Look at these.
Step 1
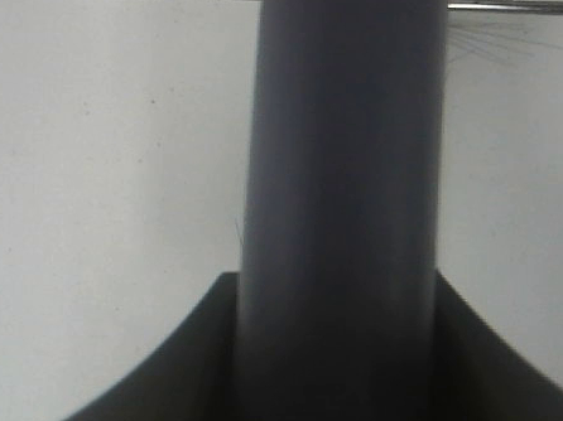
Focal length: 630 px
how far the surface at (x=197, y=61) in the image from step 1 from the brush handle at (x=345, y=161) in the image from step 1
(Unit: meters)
0.124 meters
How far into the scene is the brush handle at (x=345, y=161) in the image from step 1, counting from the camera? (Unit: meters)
0.095 meters
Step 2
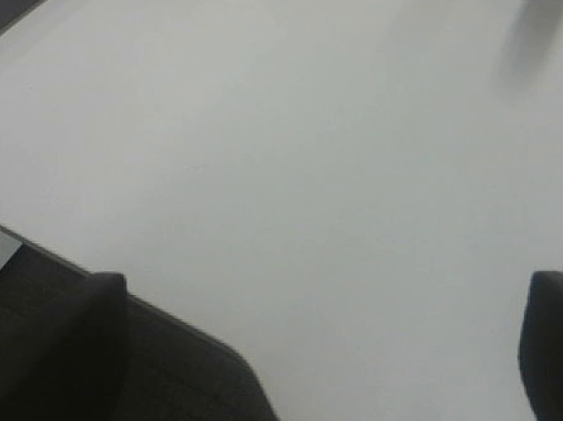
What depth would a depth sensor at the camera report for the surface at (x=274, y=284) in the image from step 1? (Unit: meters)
0.097 meters
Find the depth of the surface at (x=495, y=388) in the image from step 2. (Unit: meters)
0.333 meters
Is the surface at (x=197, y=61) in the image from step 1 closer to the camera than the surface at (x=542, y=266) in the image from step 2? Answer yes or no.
yes
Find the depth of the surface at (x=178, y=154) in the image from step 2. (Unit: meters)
0.410 meters
